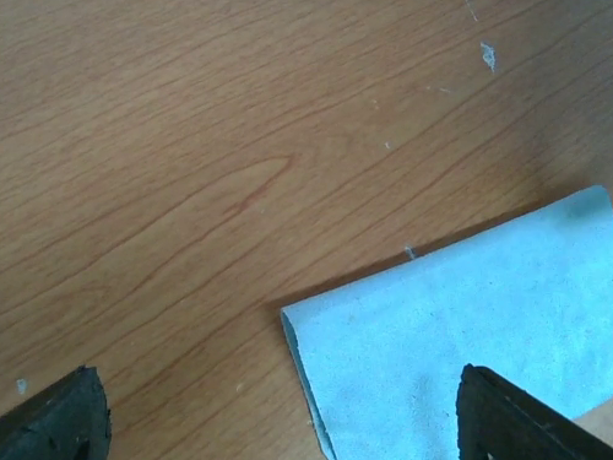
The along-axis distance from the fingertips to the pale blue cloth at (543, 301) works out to 7.6 centimetres.
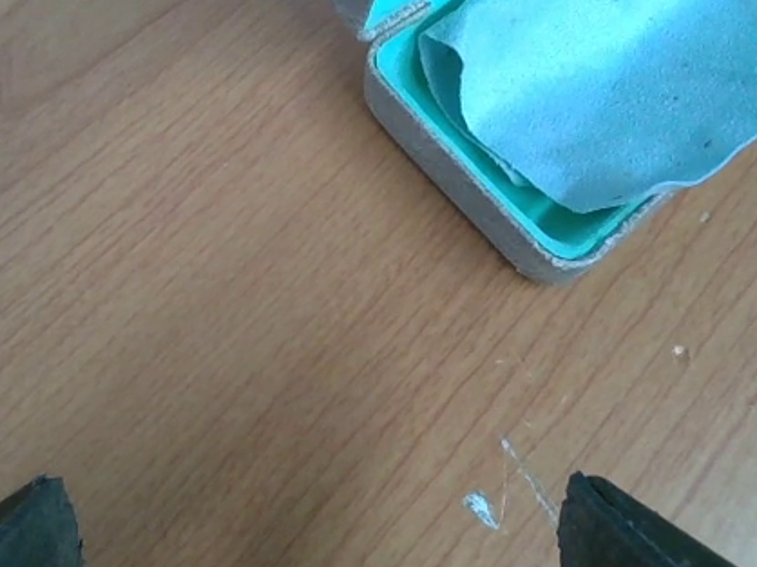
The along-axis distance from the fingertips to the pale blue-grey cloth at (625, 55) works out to 9.7 centimetres.
